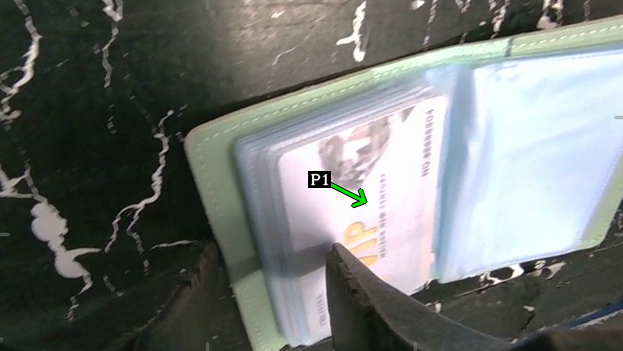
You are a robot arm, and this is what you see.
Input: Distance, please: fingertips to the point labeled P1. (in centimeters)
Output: 3.5 cm.
